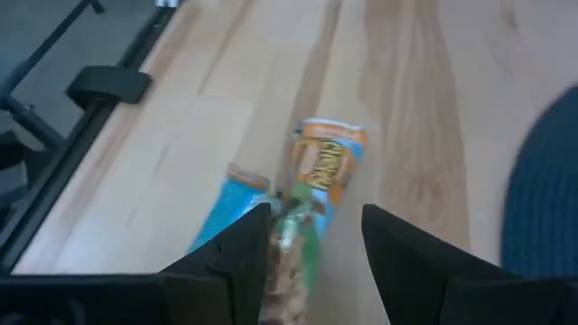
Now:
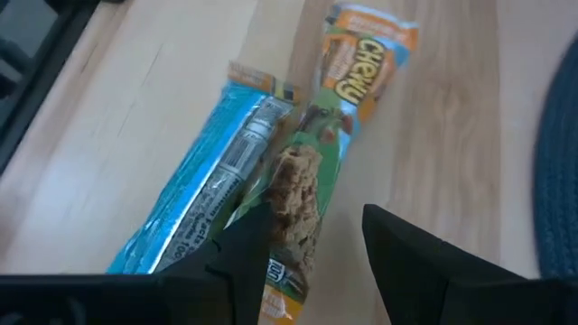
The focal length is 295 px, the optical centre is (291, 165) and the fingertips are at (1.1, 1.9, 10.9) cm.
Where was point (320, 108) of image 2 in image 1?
[296, 197]
